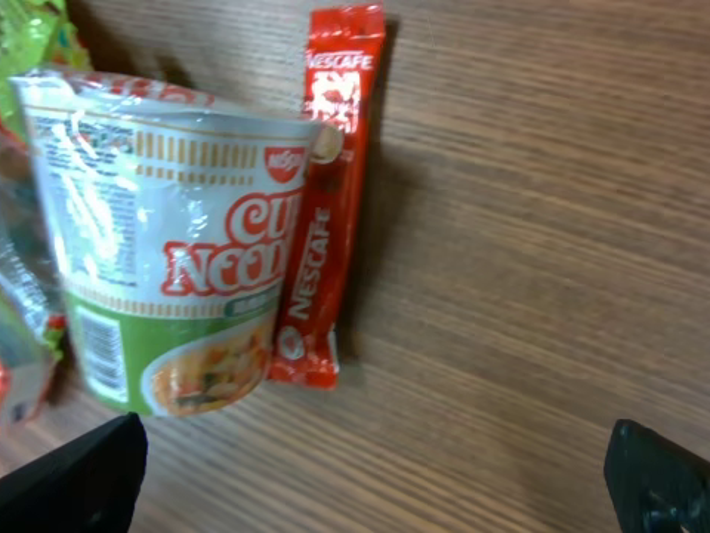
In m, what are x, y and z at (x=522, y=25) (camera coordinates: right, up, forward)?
(0.061, 0.087, 0.170)

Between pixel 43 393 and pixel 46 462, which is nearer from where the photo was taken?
pixel 46 462

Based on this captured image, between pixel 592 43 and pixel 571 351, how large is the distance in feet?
0.362

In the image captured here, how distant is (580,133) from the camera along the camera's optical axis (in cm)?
16.7

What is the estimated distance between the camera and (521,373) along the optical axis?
0.602ft

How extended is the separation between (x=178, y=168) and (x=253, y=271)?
0.139 feet

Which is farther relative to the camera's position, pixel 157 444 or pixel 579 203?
pixel 157 444

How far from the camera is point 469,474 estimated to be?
0.195 meters

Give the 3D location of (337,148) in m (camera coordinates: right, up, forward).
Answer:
(-0.007, 0.047, 0.191)

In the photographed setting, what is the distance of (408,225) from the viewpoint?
0.193 metres

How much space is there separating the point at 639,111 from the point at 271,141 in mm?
124

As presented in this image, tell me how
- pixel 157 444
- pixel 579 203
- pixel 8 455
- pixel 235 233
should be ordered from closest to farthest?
1. pixel 235 233
2. pixel 579 203
3. pixel 157 444
4. pixel 8 455

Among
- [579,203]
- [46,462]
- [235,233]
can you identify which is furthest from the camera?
[579,203]

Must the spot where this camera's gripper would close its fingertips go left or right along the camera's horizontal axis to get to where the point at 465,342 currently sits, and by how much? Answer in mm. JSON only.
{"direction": "right", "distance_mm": 40}

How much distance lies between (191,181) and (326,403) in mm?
122

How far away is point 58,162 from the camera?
140 mm

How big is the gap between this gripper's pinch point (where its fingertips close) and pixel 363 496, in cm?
13.8

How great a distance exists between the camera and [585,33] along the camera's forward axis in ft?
0.535

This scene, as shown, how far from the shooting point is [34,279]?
0.241 meters

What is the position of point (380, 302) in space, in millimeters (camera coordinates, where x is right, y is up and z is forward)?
(11, -15, 201)

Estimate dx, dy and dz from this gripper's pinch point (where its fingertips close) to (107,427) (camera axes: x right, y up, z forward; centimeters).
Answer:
(-4.8, 0.6, -0.9)

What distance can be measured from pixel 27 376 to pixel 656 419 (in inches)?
11.46

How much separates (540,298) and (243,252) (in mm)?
109

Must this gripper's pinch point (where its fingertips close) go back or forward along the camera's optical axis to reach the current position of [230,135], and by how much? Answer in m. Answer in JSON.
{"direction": "forward", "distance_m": 0.039}

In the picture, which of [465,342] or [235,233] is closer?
[235,233]

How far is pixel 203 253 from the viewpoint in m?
0.147

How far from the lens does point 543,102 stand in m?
0.170
